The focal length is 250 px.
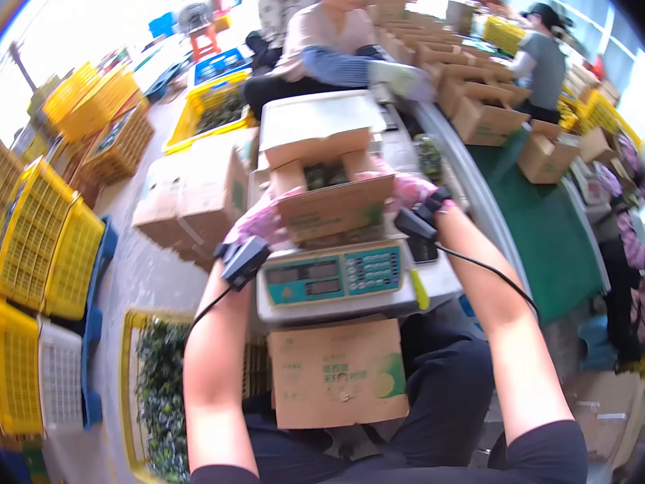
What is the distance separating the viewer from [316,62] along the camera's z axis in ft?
2.080

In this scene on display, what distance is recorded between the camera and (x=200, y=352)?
24.2cm

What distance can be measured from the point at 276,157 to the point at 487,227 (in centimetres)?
53.4

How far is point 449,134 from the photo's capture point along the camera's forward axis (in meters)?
0.672

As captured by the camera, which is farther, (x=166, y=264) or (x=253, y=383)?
(x=166, y=264)

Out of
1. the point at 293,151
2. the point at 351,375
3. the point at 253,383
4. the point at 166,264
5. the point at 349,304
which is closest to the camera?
the point at 293,151

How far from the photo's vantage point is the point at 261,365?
69.8cm

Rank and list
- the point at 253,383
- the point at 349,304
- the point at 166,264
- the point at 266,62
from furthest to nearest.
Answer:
the point at 266,62, the point at 166,264, the point at 253,383, the point at 349,304

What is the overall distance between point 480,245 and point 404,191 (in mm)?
145

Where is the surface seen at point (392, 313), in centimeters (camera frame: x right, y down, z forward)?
(19.6, 19.9, 65.7)

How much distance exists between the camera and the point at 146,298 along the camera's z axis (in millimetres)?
965

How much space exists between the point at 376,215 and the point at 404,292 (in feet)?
0.669

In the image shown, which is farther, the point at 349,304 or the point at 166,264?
the point at 166,264

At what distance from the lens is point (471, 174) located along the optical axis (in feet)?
1.967

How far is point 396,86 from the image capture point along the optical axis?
0.624 meters

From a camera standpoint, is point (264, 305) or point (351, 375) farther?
point (264, 305)

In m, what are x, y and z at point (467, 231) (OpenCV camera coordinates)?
(0.203, -0.016, 0.306)

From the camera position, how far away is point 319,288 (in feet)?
1.684

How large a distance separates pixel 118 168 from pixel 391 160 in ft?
5.693

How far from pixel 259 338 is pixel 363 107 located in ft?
2.581

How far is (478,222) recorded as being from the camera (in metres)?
0.573

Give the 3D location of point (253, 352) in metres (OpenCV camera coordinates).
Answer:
(-0.202, 0.320, 0.657)

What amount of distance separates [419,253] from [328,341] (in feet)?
0.934
